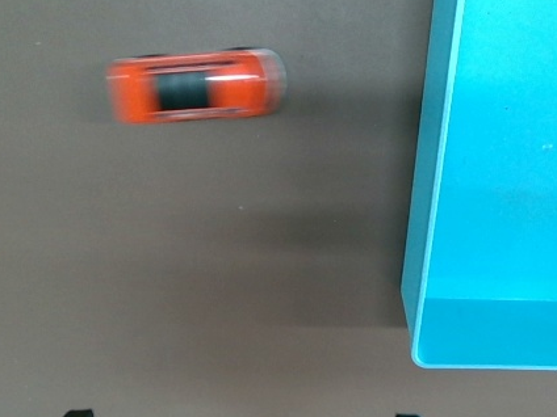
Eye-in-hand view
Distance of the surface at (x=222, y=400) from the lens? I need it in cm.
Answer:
~54.1 cm
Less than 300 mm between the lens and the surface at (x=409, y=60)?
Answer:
nope
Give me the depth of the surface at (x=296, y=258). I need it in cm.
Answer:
~48.2 cm
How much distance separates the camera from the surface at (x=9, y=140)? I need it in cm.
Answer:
~45.5 cm
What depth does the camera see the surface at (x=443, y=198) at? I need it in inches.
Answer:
~18.0 in
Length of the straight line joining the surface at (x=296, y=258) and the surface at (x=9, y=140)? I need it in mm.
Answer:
~278 mm
